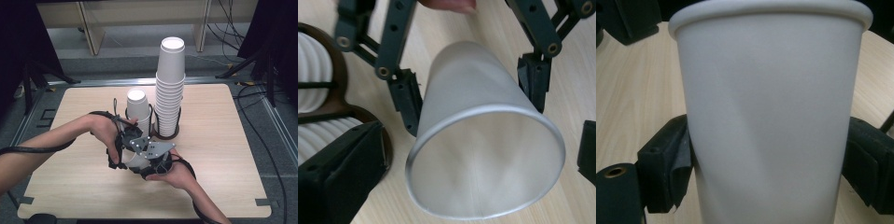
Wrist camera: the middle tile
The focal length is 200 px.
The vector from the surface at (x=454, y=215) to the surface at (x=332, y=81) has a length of 8 inches.
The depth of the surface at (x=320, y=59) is 8 inches.
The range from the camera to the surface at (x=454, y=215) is 4 inches.
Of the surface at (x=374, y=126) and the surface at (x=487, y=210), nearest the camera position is the surface at (x=374, y=126).
